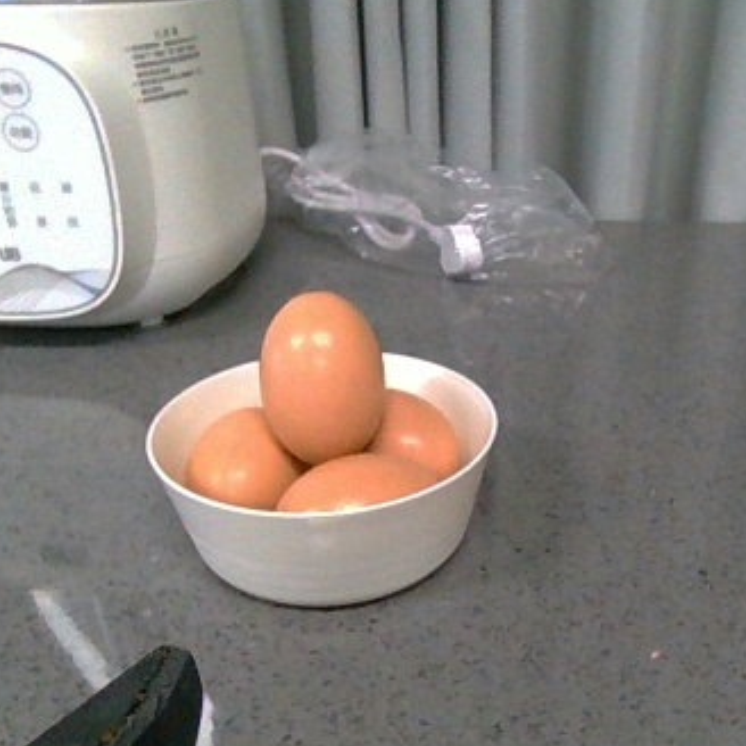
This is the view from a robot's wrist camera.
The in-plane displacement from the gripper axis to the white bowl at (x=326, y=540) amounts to 53 millimetres to the left and 83 millimetres down.
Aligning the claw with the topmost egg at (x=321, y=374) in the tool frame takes 58 millimetres to the left and 50 millimetres down.
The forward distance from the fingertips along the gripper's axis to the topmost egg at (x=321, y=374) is 195 millimetres.
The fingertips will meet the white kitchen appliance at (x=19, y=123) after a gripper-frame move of 218 millimetres to the left, 2 millimetres up and 360 millimetres forward.
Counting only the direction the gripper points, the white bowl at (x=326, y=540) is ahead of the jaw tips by 149 millimetres.
